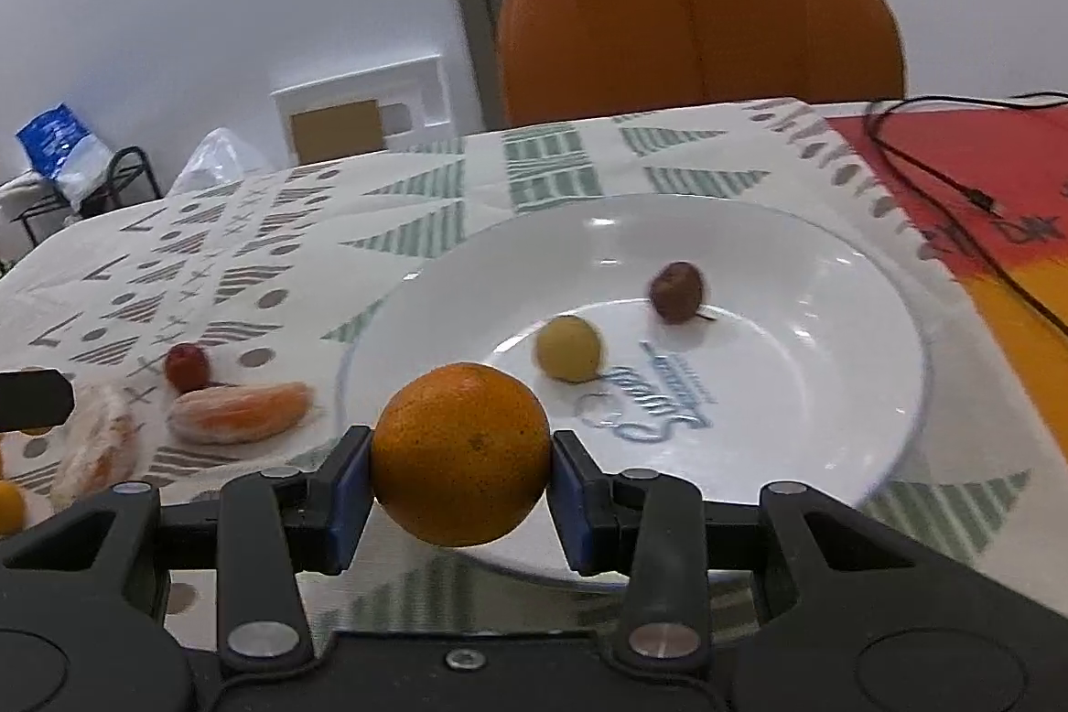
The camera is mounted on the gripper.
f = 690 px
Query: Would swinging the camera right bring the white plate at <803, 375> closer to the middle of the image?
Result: yes
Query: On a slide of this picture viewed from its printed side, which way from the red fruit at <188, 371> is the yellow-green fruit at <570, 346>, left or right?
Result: right
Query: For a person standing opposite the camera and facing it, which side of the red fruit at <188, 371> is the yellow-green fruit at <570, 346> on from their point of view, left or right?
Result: left
